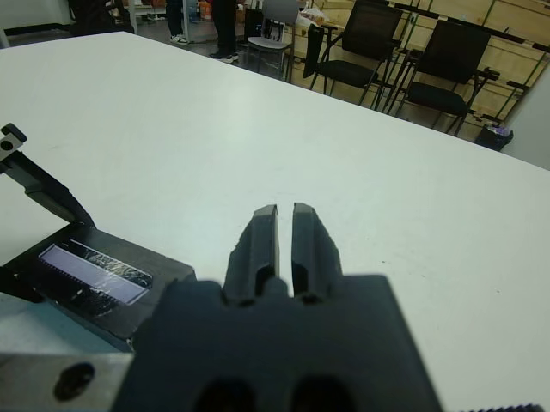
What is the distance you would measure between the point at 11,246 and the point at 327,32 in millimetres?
2352

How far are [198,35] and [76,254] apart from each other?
386.5cm

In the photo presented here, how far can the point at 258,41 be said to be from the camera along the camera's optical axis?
2.09 meters

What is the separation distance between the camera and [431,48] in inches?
69.58

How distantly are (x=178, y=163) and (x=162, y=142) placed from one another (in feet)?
0.17

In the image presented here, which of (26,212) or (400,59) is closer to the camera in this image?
(26,212)

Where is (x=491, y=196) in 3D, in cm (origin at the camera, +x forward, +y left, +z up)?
(34.6, -28.4, 3.2)

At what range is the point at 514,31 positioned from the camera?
1.62 m

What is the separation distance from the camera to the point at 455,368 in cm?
17.5

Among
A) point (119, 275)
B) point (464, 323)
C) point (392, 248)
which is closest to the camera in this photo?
point (119, 275)

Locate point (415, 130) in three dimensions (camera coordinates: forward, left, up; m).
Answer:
(0.479, -0.248, 0.168)

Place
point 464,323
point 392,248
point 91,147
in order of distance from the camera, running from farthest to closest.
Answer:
point 91,147, point 392,248, point 464,323

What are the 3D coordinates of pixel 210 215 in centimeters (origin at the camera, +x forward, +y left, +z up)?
(24.6, 7.0, 0.4)

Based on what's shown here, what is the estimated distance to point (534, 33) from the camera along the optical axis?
5.167ft

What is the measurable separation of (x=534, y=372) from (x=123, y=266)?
0.30 meters

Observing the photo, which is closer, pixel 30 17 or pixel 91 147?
pixel 91 147

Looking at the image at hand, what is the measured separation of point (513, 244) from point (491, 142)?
205.5 centimetres

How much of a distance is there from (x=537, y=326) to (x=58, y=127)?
55.0 centimetres

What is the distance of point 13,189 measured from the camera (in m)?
0.23

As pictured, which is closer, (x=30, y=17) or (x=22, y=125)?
(x=22, y=125)

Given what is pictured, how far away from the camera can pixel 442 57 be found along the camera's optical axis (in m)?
1.77

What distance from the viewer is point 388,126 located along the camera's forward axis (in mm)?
474

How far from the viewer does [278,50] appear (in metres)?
2.03
